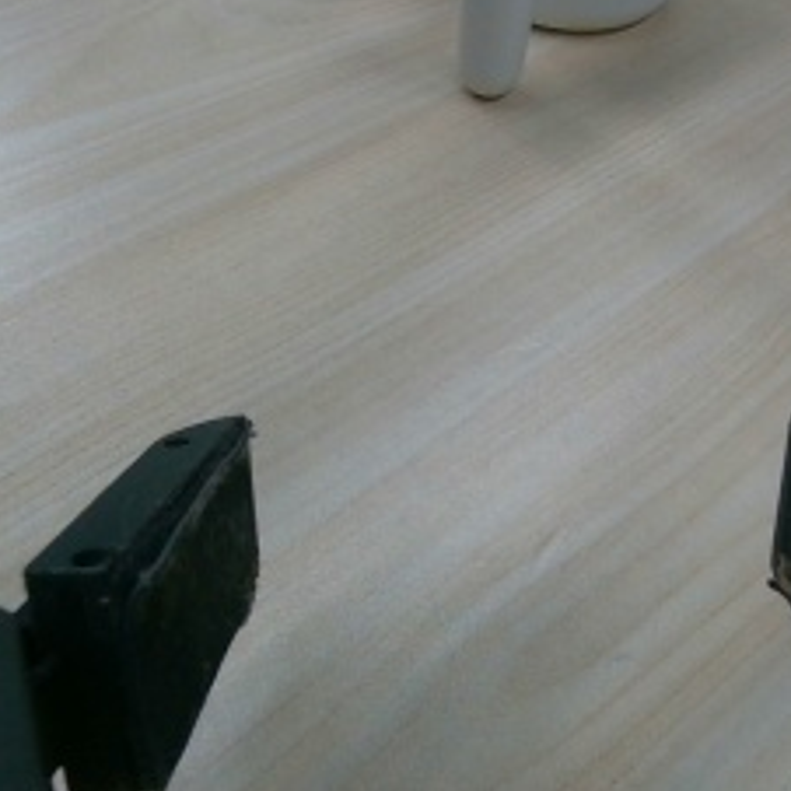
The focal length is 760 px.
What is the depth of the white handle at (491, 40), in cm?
19.3
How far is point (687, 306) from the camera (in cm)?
17.1
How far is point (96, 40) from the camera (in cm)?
20.6
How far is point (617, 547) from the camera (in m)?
0.138
